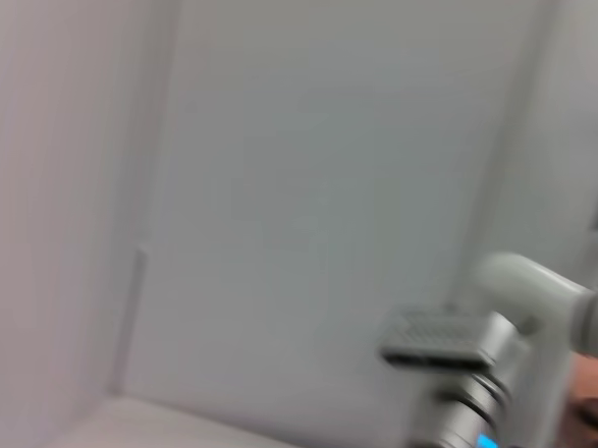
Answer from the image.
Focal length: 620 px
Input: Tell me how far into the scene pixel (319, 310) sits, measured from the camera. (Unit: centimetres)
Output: 79.2 centimetres from the camera.
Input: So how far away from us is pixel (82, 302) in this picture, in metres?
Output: Somewhere near 0.694 metres.
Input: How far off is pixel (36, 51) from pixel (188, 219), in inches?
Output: About 12.3 inches, straight-line.
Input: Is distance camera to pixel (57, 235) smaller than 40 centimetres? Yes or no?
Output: no
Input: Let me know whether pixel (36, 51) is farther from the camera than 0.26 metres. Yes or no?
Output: yes
